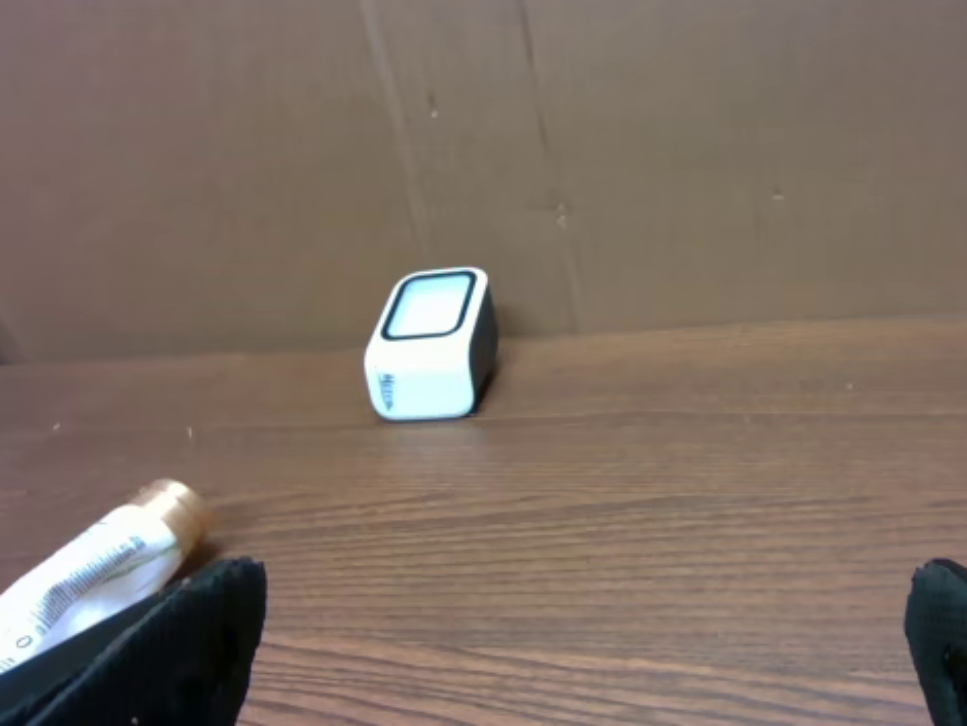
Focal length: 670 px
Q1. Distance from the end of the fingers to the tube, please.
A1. 14.9 inches.

